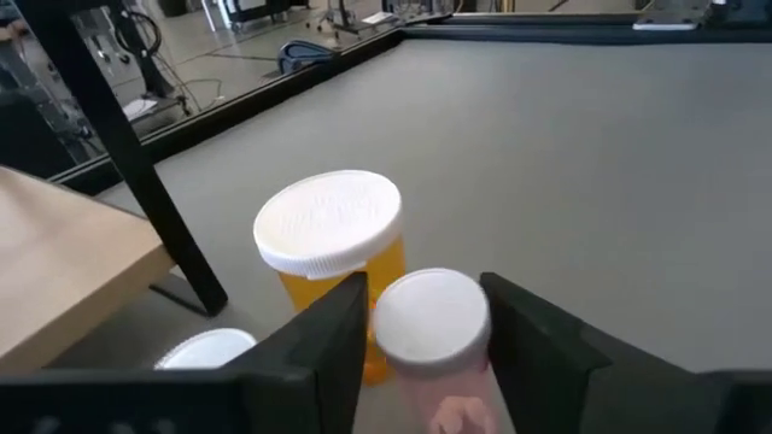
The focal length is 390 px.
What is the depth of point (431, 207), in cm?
22.4
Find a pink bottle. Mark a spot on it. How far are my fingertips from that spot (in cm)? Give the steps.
Where the fingertips would meet: at (425, 289), depth ≈ 11.0 cm
Pink bottle: at (430, 314), depth ≈ 8.4 cm
Ahead = object depth − fingertip depth = 8.4 − 11.0 = -2.6 cm
Right of the fingertips ≈ -0.1 cm
Down from the fingertips ≈ 0.1 cm
Total distance = √(ahead² + right² + down²) = √((-2.6)² + (-0.1)² + 0.1²) = 2.6 cm
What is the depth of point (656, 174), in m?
0.220
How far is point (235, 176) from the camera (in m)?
0.290
